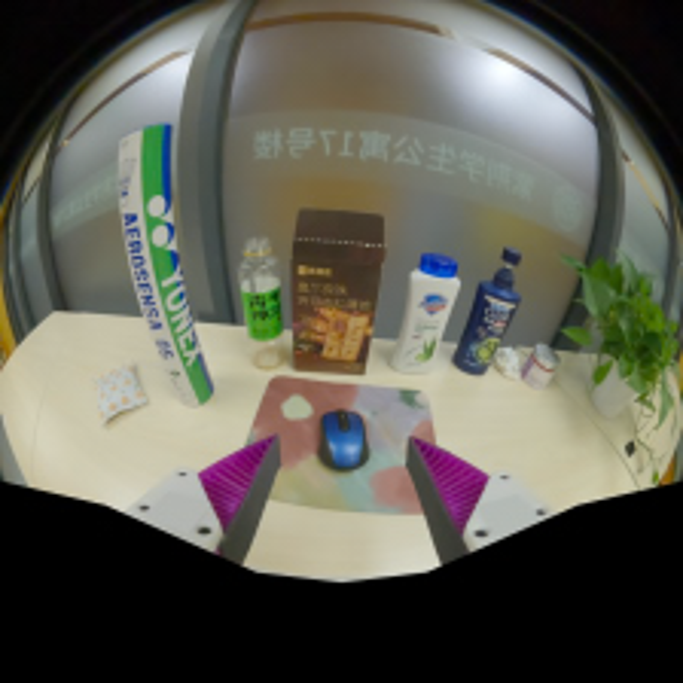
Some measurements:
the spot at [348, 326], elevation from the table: 0.101 m
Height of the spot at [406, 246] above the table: 0.170 m
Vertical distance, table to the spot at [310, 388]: 0.000 m
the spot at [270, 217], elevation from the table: 0.210 m
